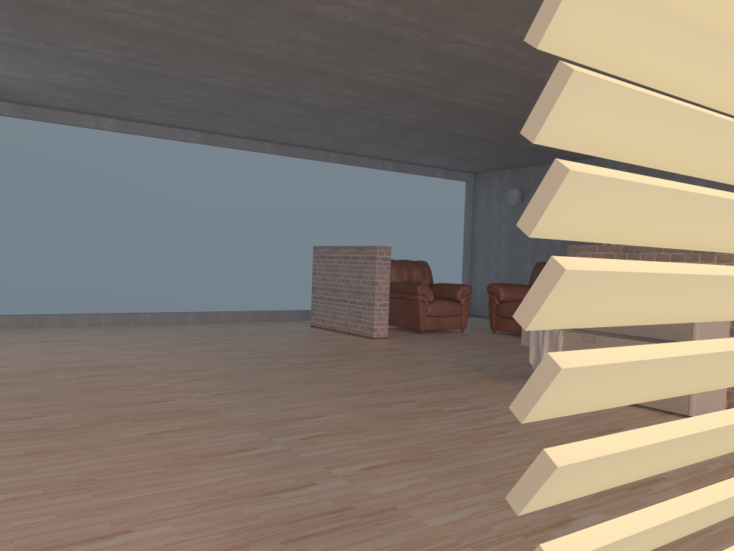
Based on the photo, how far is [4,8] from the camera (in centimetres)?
425

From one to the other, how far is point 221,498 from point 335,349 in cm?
402

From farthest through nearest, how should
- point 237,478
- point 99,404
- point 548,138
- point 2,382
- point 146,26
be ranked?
point 146,26, point 2,382, point 99,404, point 237,478, point 548,138

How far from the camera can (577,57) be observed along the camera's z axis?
1.50 feet

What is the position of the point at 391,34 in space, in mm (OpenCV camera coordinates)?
(173, -1692, 4460)

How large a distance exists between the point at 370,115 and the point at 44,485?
540 centimetres

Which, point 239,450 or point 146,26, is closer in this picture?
point 239,450

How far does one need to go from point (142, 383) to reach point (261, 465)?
6.34 feet

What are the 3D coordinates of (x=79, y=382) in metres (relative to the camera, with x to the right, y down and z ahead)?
(-1.91, 0.71, 4.21)

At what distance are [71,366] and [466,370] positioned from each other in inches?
122

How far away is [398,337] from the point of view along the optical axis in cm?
746

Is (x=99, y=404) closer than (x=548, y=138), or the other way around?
(x=548, y=138)

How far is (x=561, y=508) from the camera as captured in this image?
2.30 m

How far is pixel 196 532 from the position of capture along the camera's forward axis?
1987 mm

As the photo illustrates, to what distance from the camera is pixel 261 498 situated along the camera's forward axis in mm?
2293

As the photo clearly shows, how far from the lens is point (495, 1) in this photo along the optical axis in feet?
12.7

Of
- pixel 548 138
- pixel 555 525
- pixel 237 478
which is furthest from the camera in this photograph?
pixel 237 478

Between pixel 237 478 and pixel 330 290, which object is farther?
pixel 330 290

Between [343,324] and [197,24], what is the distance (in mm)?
4125

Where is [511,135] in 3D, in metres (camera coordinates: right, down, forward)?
(1.76, -1.70, 7.76)

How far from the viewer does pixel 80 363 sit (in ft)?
16.2

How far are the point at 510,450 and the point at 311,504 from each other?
1.15 meters

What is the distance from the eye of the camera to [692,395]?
3.78 meters
